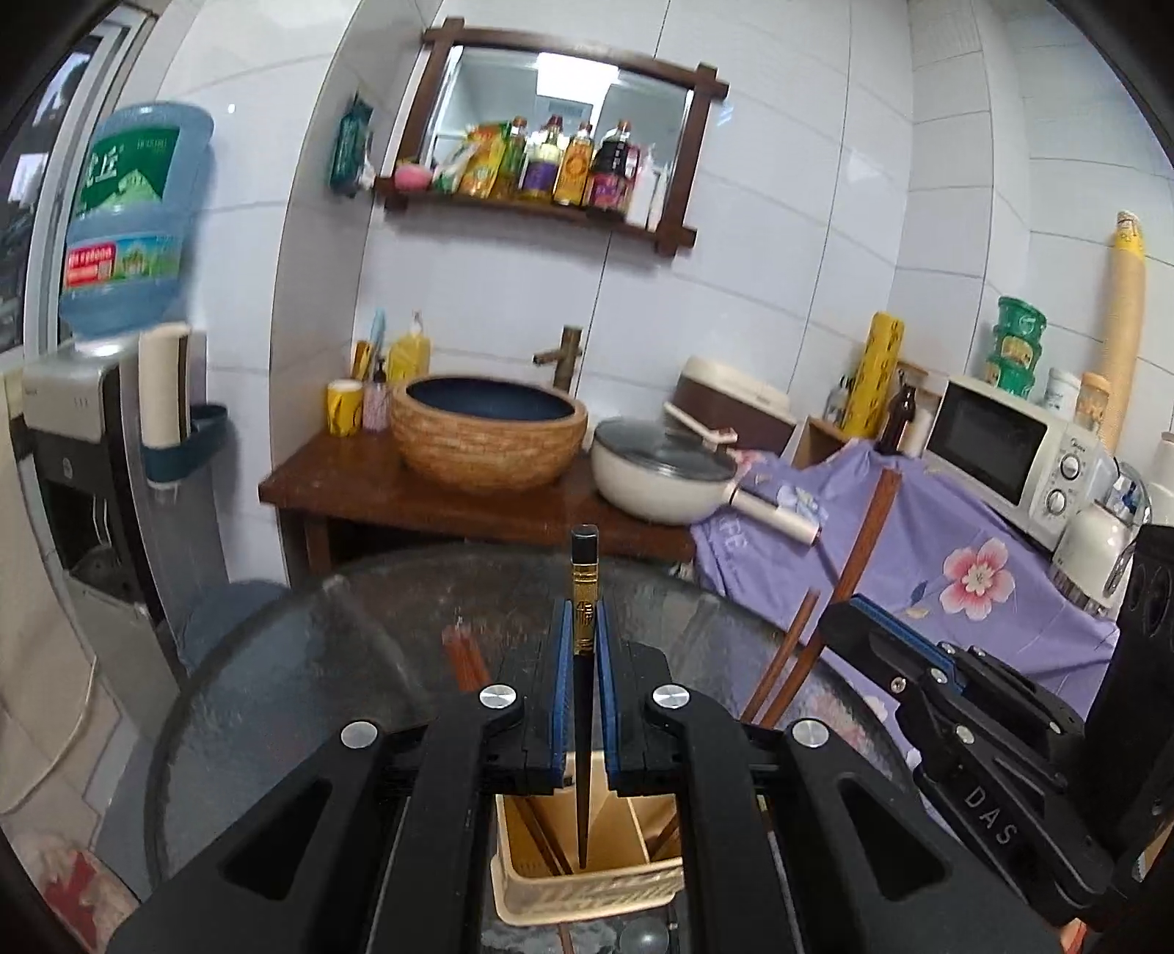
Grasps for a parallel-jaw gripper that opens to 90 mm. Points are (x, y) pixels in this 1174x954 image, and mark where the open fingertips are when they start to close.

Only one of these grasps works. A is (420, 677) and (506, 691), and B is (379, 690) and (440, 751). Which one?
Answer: A

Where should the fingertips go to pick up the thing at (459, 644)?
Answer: [[418, 682], [508, 689]]

